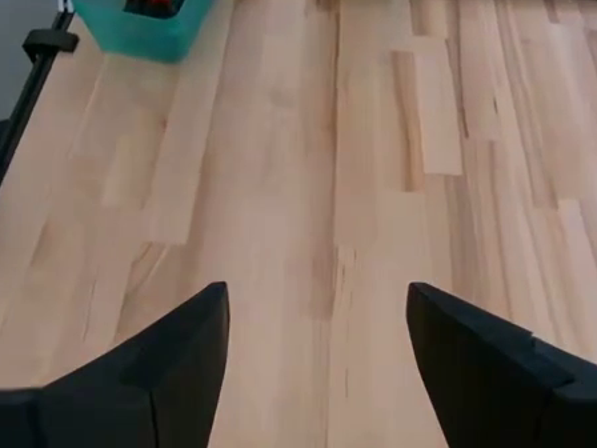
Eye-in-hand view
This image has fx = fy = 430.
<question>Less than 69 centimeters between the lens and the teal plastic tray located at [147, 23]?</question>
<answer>Yes</answer>
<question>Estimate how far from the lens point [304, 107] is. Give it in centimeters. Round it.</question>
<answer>Maybe 49 centimeters.</answer>
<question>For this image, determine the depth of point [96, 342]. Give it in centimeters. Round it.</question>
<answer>It's about 36 centimeters away.</answer>
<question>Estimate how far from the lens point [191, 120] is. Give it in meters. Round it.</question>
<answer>I'd say 0.47 meters.</answer>
